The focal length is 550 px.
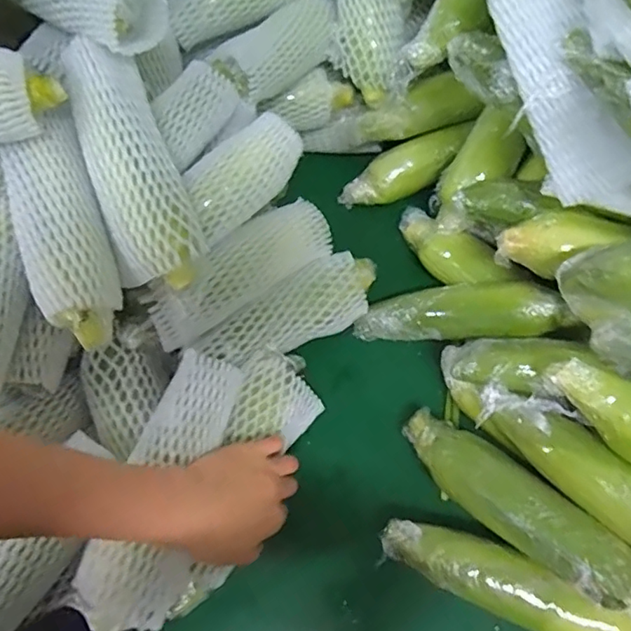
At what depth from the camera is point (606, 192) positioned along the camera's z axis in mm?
433

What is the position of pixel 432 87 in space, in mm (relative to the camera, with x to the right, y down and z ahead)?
(134, -261, 634)

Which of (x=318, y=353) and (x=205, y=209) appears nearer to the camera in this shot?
(x=205, y=209)

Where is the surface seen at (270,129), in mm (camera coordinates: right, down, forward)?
(-43, -178, 530)

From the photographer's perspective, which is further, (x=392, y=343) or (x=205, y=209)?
(x=392, y=343)

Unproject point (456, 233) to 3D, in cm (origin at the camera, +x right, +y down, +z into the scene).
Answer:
(15.3, -8.8, 59.8)

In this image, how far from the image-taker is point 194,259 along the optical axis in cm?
45.1

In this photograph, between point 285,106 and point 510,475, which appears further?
point 285,106

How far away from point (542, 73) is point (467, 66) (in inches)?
3.18

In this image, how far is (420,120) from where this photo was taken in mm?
644

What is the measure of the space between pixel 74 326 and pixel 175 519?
0.170 m

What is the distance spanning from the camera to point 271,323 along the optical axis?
554 mm

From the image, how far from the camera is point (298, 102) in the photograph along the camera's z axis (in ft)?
2.062

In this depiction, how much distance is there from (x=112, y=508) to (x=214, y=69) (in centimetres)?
40.7

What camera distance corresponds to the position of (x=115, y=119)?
450mm

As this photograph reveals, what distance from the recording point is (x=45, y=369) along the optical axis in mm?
479

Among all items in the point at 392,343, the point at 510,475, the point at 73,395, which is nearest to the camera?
the point at 510,475

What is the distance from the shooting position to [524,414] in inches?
18.27

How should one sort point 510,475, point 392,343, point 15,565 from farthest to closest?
point 392,343, point 510,475, point 15,565

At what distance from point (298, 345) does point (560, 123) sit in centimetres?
31.3

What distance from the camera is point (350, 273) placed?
1.873 feet

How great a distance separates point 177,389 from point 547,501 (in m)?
0.318

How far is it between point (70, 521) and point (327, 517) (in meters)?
0.252
